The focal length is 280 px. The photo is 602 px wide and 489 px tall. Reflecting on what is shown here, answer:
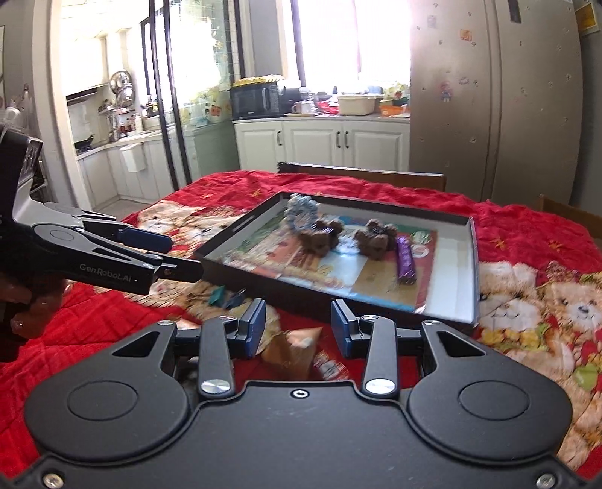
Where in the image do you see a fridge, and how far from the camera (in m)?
[489,113], 0.949 m

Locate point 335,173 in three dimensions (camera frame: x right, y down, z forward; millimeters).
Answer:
(98, -170, 741)

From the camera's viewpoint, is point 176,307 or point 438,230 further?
point 438,230

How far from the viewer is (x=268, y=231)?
42.9 centimetres

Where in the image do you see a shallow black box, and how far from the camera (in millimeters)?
(313, 299), 257 millimeters

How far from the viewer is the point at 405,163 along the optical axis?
1601 millimetres

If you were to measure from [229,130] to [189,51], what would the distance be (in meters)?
0.767

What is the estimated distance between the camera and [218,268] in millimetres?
311

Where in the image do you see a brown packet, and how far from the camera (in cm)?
(294, 350), 19.8 cm

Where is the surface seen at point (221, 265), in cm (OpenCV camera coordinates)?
(-8.7, 3.1, 30.5)

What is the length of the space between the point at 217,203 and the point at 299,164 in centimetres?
29.5

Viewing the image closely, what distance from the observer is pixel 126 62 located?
2.790m

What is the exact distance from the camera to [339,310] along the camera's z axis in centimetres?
11.3

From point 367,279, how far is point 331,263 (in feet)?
0.175

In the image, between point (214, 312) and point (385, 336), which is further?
point (214, 312)

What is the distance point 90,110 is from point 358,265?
4322 mm

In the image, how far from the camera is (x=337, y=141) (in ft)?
5.735

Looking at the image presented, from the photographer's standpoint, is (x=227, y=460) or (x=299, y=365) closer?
(x=227, y=460)

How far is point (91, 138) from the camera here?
2.871 meters

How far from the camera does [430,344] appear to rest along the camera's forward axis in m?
0.071

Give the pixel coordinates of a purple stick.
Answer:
(405, 261)
